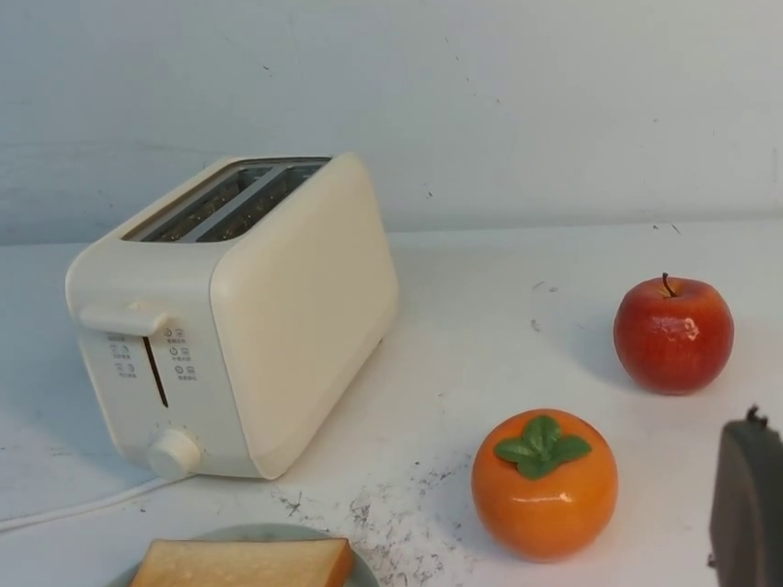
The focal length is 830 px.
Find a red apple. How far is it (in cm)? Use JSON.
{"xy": [673, 322], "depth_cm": 55.6}
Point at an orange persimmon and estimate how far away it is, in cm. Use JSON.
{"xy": [546, 467], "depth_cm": 45.5}
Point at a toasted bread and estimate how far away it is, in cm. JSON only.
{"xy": [189, 566], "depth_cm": 46.2}
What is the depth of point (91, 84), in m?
0.92
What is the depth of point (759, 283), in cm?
70.9
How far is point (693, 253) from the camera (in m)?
0.78
